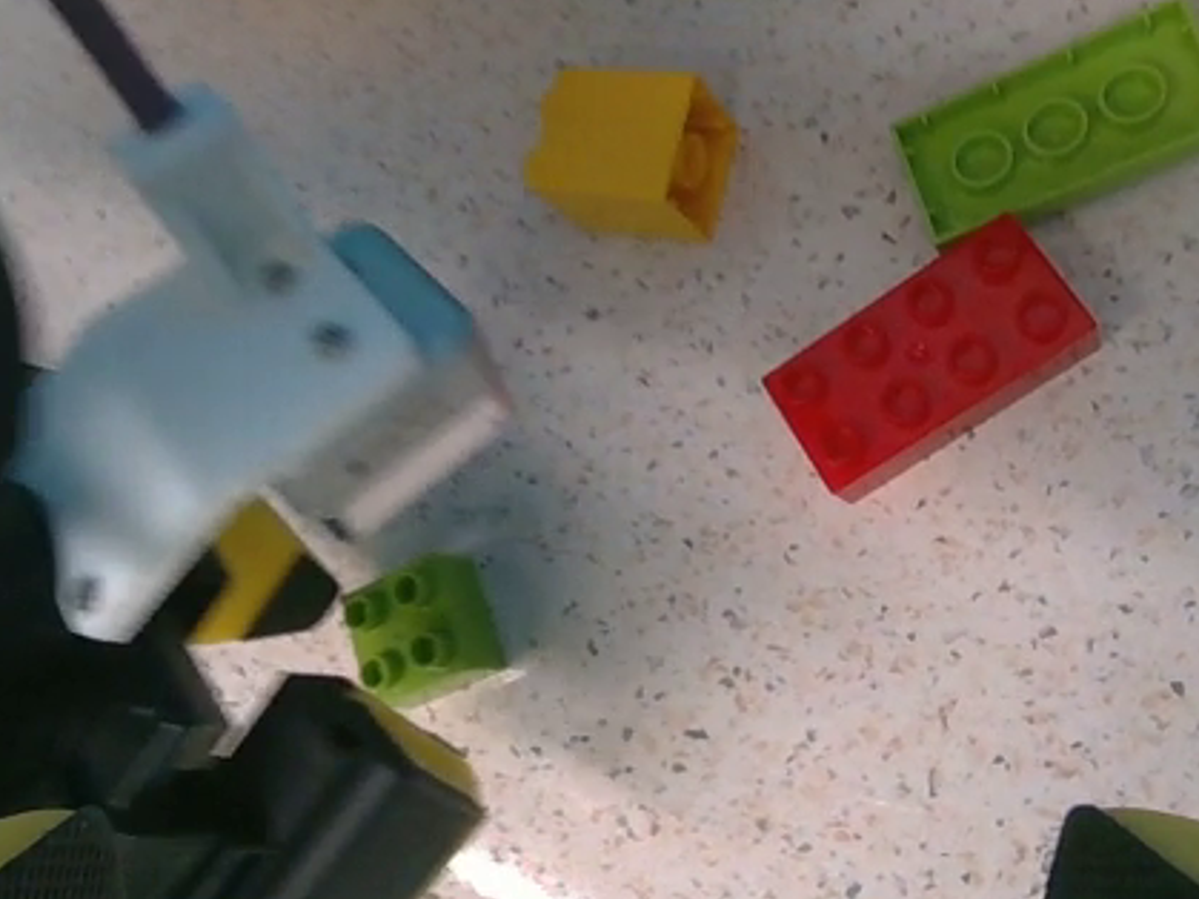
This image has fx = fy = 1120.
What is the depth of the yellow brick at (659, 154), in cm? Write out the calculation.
Actual size: about 4.9 cm
Opposite edges: (536, 141), (729, 162)
Size in the image = sqrt((729 - 536)^2 + (162 - 141)^2) = 194 px
Depth = focal length * actual size / size in the image = 1120 * 4.9 / 194 = 28.3 cm
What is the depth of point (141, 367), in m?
0.180
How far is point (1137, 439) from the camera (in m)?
0.233
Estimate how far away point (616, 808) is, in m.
0.272
